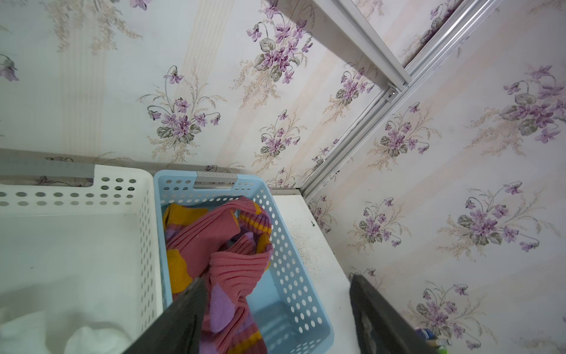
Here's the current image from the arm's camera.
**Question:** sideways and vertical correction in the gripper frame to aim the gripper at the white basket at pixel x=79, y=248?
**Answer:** 0.260 metres to the left; 0.109 metres down

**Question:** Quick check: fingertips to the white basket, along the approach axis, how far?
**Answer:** 0.127 metres

